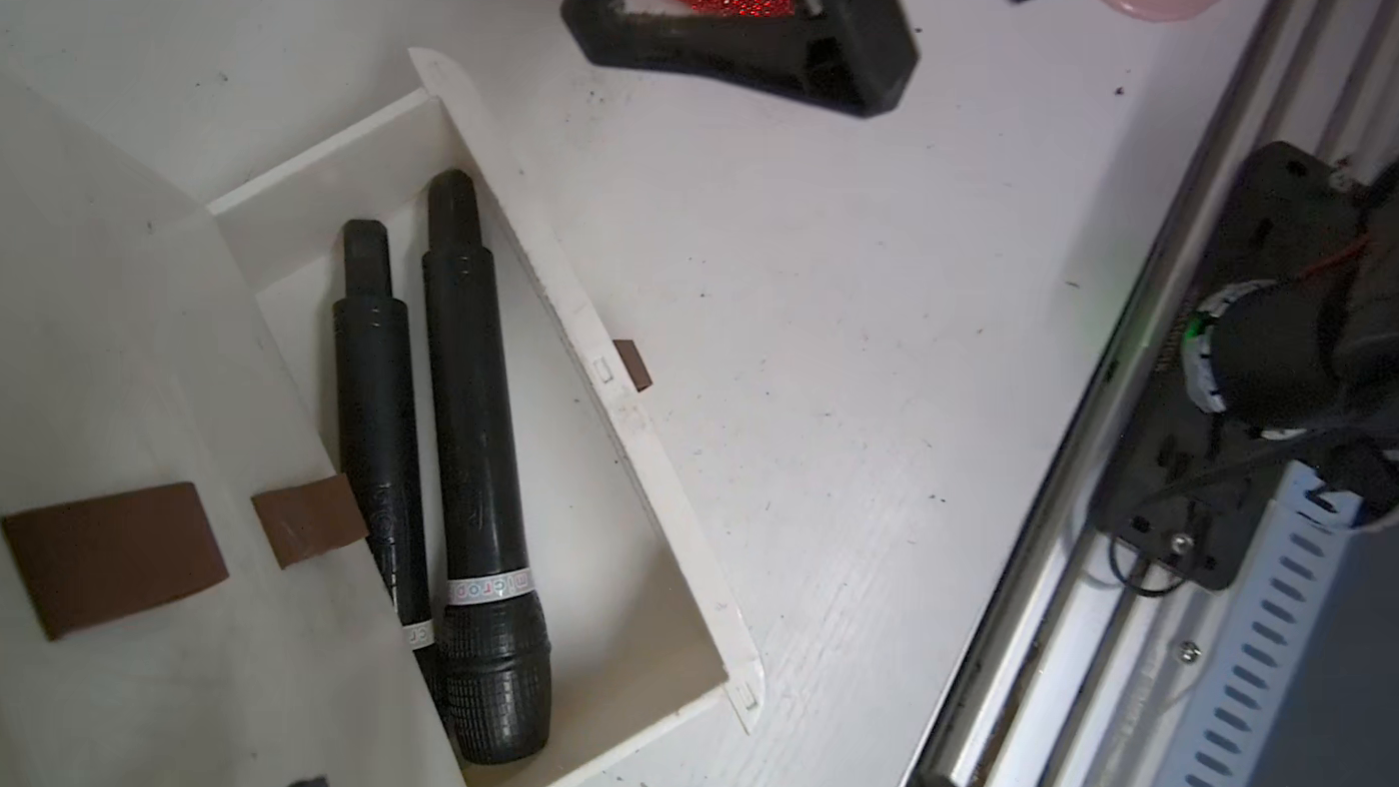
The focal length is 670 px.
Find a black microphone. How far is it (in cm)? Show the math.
Pixel: (497, 681)
Edges: (475, 190), (498, 762)
Size in pixels = √((498 − 475)² + (762 − 190)²) = 572 px
True size ≈ 22.8 cm
Depth = focal length × true size ÷ size in pixels = 670 × 22.8 ÷ 572 = 26.7 cm
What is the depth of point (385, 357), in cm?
29.1
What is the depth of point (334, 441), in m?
0.321
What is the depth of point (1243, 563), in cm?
32.6
